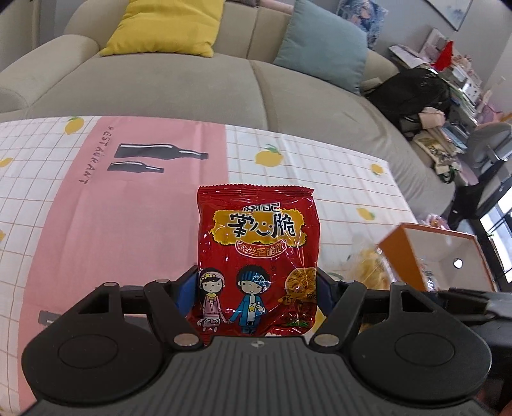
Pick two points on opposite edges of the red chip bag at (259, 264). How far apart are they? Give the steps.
Physical size ≈ 6.6 cm
Opposite edges: (199, 262), (315, 267)
Size in pixels = √((315 - 199)² + (267 - 262)²) = 116 px
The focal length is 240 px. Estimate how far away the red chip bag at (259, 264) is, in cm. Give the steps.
Distance from the camera = focal length × physical size / size in pixels = 240 × 6.6 / 116 = 13.7 cm
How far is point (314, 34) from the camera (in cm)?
83.5
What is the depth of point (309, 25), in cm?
81.4
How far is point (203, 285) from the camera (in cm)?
12.3
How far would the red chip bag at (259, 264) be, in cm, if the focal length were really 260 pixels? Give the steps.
Distance from the camera = focal length × physical size / size in pixels = 260 × 6.6 / 116 = 14.8 cm
